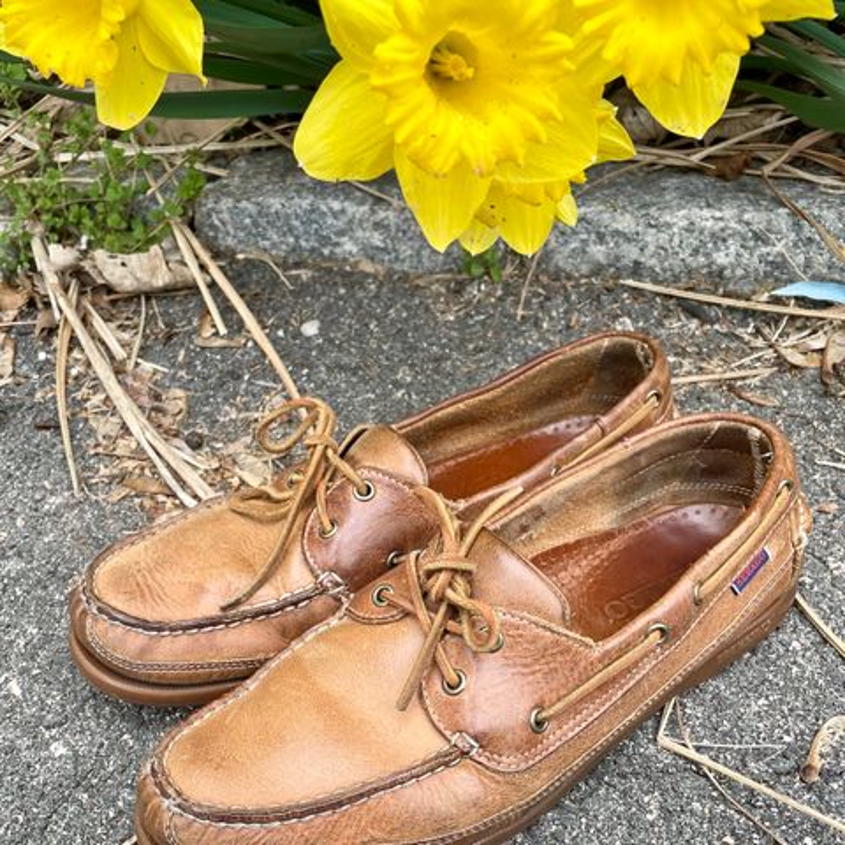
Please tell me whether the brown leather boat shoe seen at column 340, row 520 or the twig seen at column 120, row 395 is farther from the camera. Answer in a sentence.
Measured from the camera, the farther of the brown leather boat shoe seen at column 340, row 520 and the twig seen at column 120, row 395 is the twig.
